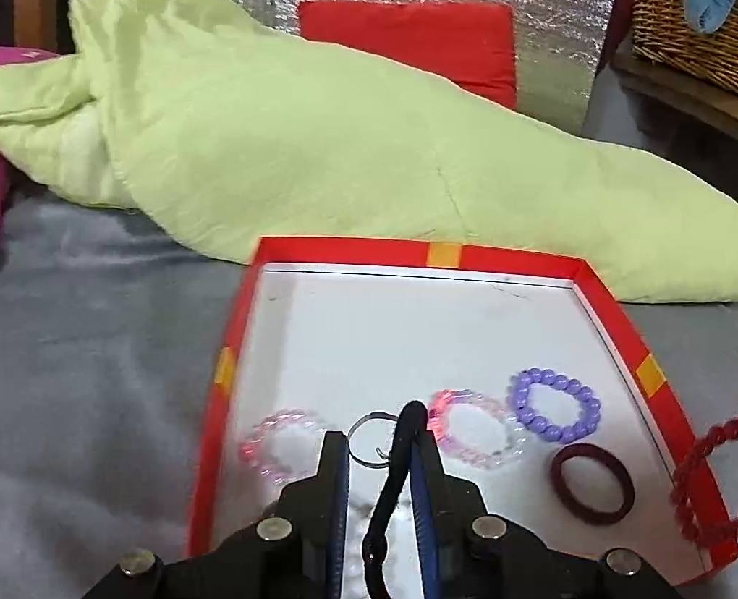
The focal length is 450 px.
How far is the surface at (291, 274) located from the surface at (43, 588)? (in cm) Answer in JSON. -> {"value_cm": 26.3}
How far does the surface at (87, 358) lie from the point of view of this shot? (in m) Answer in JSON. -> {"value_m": 0.248}
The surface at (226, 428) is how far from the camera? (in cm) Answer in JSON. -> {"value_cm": 21.5}
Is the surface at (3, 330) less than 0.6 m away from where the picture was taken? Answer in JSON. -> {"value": true}
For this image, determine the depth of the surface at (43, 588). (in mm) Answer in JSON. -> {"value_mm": 130}
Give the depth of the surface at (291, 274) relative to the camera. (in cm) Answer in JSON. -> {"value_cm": 32.6}
